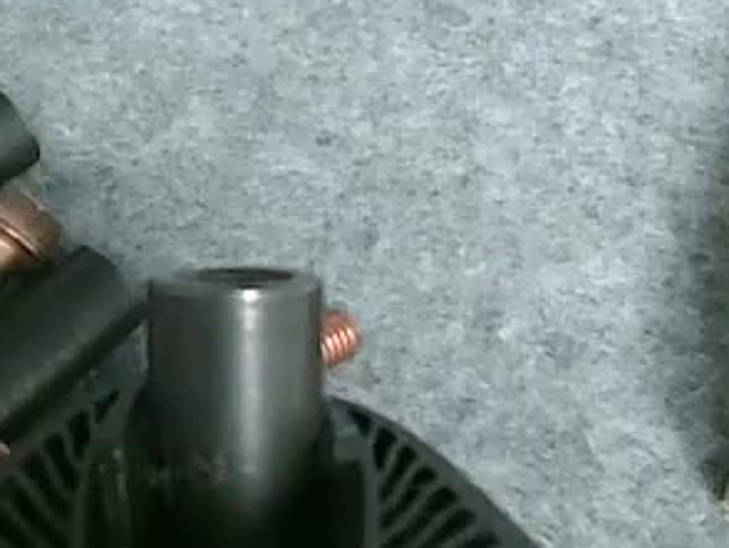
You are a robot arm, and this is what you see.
distance between point (636,477) and the black sleeve @ (231,402)	11.1 cm.
true distance point (353,68) to point (130,43)	4.7 cm.
point (130,43) compared to the black sleeve @ (231,402), nearer	The black sleeve @ (231,402).
